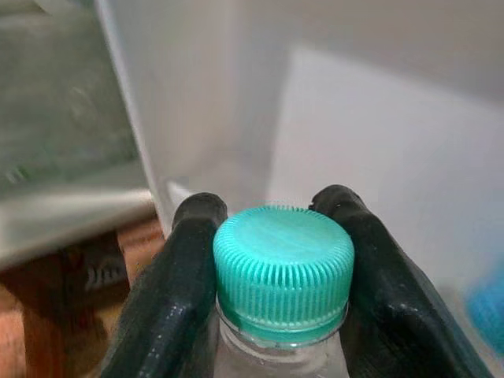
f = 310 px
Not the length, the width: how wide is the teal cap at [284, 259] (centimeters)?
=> 2.8 cm.
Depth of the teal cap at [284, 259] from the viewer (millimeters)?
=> 62 mm.
